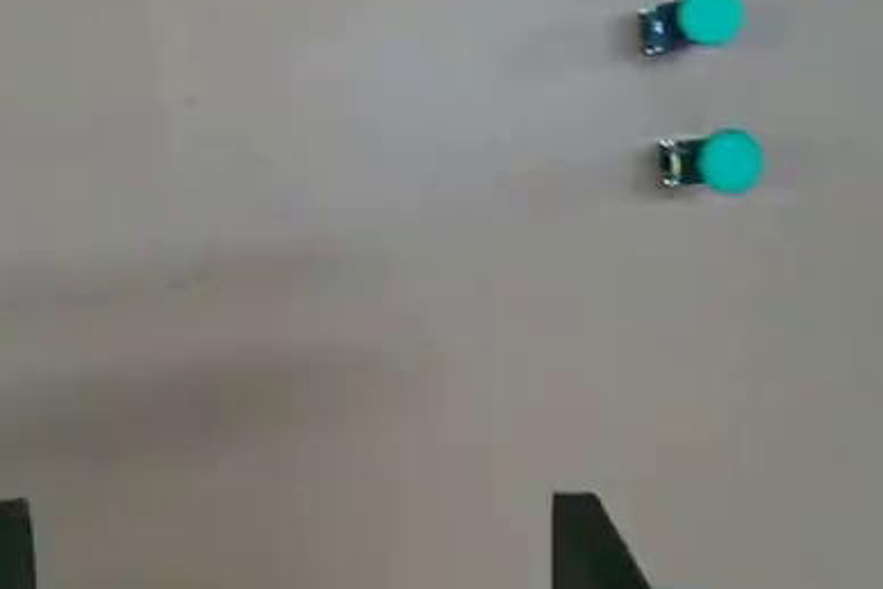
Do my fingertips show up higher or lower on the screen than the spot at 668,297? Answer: The fingertips are lower in the shot.
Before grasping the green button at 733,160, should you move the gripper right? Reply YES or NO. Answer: YES
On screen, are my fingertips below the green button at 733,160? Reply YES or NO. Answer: YES.
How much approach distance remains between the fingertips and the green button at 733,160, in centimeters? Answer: Around 37.5cm to go.
